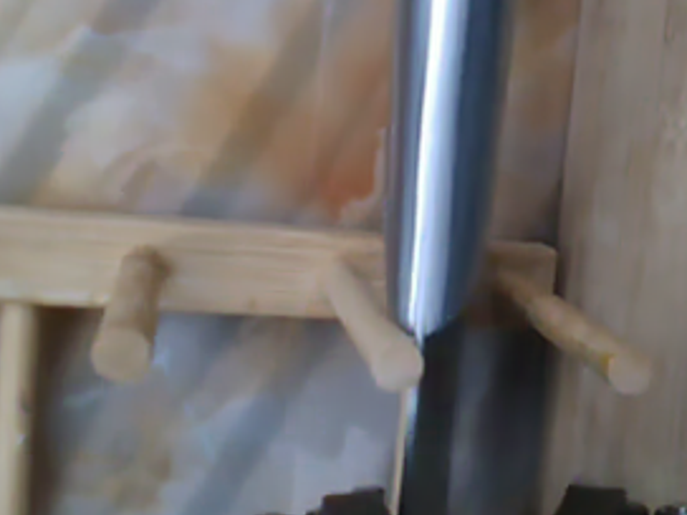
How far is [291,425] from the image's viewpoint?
0.981ft

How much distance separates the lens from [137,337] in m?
0.209

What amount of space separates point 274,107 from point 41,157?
56 mm

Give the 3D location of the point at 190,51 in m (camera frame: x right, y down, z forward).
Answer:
(-0.037, -0.050, 0.283)

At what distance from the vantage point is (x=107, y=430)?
0.294m

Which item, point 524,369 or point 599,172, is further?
point 524,369

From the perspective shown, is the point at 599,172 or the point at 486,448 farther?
the point at 486,448

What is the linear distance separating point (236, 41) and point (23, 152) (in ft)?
0.184

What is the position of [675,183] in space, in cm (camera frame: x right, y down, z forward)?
(8.4, -1.9, 28.3)

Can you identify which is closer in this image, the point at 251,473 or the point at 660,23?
the point at 660,23

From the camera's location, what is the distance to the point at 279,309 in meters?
0.275

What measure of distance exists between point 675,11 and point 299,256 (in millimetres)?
112

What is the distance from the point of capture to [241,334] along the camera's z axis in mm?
294

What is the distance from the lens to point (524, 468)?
30.5 centimetres

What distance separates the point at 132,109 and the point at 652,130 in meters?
0.128

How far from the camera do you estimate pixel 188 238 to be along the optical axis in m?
0.274

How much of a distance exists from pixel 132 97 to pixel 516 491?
142 mm

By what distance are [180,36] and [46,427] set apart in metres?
0.100

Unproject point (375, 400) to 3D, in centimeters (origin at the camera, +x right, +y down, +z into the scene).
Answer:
(0.8, 3.7, 30.0)

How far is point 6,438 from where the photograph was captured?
288 mm

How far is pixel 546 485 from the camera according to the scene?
29.4cm
